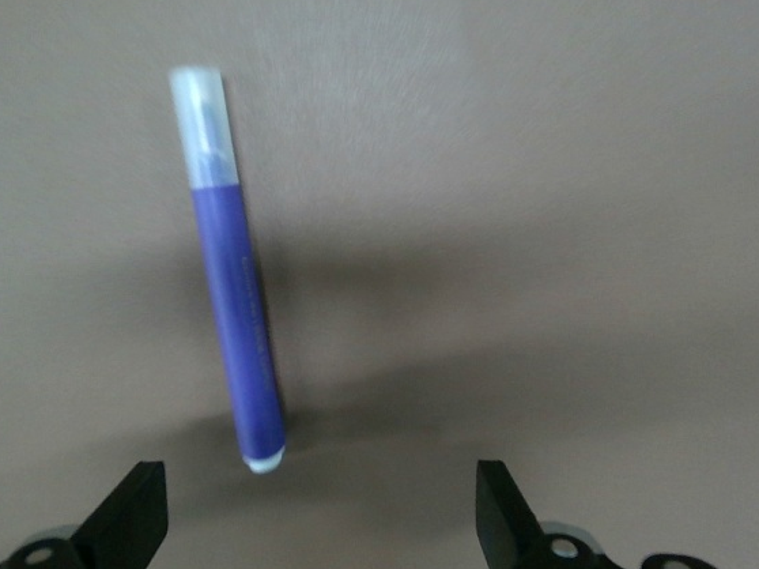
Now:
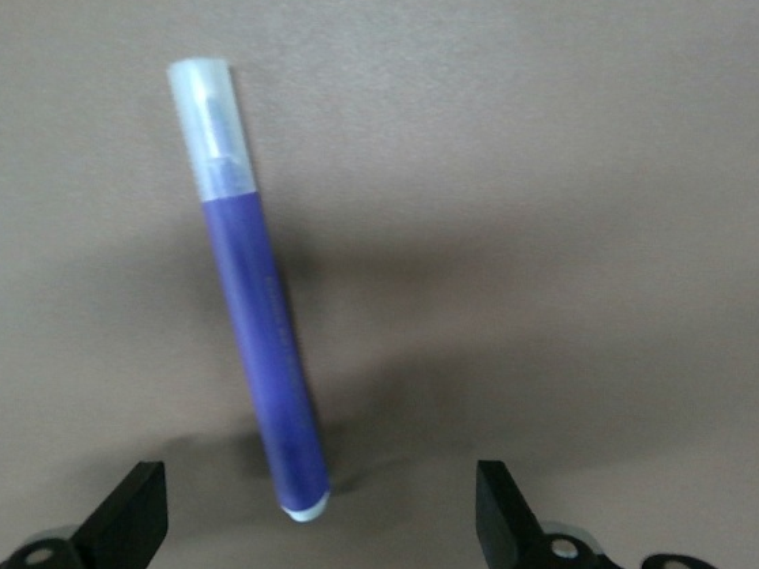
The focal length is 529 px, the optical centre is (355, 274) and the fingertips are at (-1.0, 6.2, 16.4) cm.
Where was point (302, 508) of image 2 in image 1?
[260, 457]
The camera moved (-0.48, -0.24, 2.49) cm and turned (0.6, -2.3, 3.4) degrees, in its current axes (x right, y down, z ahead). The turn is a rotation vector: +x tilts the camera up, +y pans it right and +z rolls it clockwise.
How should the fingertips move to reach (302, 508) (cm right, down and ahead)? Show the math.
In image 1: (260, 457)
Lens distortion: small
With the camera's turn undone = (260, 457) rotated by (-0.6, 2.3, -3.4) degrees = (293, 467)
Disparity in y = 467 - 508 = -41 px
Pixels from centre = 467 - 274 = 193 px
Depth = (focal length · move down - pixels from centre · move ahead) / disparity = (529 · (-0.24) - 193 · 2.49) / (-41) = (-126.96 - 480.57) / (-41) = -607.53 / (-41) = 14.8 cm
Right of the camera = (x - centre x) · depth / focal length = (302 - 355) · 14.8 / 529 = -1.5 cm
Down from the camera = (y - centre y) · depth / focal length = (508 - 274) · 14.8 / 529 = 6.5 cm
Offset = (right, down, depth) - fingertips = (-1.5, 6.5, 14.8) - (-1.0, 6.2, 16.4) = (-0.5, 0.3, -1.6) cm
Between the fingers? yes
